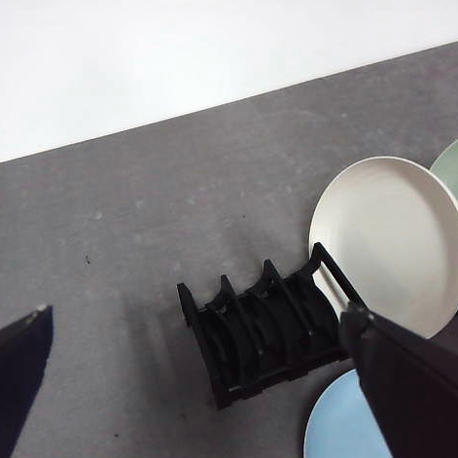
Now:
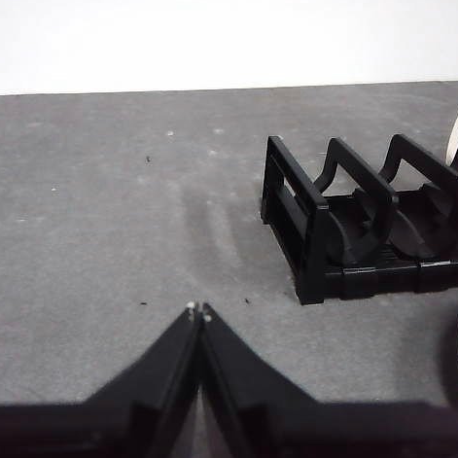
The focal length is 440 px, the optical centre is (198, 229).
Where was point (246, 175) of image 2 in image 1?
[168, 267]
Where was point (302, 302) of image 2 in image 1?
[218, 408]
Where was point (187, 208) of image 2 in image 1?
[129, 321]
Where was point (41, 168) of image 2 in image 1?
[3, 294]
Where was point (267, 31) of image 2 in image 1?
[162, 71]
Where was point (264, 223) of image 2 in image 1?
[187, 327]
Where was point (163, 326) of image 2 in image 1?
[133, 453]
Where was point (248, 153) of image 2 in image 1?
[167, 233]
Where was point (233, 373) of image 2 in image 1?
on the gripper
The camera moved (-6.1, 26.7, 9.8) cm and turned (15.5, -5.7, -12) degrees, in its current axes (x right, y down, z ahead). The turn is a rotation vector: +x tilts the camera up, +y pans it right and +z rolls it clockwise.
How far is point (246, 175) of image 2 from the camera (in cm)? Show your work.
Same point in image 1: (168, 267)
Lens distortion: small
Corrected for the turn = (168, 267) rotated by (-15.5, 5.7, 12) degrees = (191, 389)
Parallax in y = 389 - 175 = 214 px
Pixels from centre = 389 - 229 = 160 px
Depth = (focal length · move down - pixels from centre · move ahead) / parallax = (440 · 26.7 - 160 · 9.8) / 214 = (11748 - 1568) / 214 = 10180 / 214 = 47.6 cm
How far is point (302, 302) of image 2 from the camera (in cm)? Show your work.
Same point in image 1: (218, 408)
Lens distortion: small
Corrected for the turn = (218, 408) rotated by (-15.5, 5.7, 12) degrees = (211, 574)
Parallax in y = 574 - 302 = 272 px
Pixels from centre = 574 - 229 = 345 px
Depth = (focal length · move down - pixels from centre · move ahead) / parallax = (440 · 26.7 - 345 · 9.8) / 272 = (11748 - 3381) / 272 = 8367 / 272 = 30.8 cm
